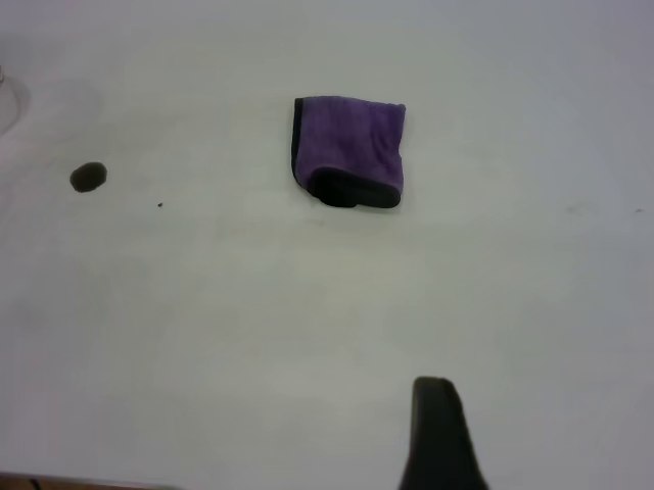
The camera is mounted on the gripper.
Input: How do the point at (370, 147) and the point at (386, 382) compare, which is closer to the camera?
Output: That's the point at (386, 382).
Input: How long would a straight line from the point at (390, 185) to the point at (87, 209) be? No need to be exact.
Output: Around 0.28m, point to point.
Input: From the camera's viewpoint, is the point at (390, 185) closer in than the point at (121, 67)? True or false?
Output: True.
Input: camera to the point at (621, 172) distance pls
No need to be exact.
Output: About 0.58m from the camera.
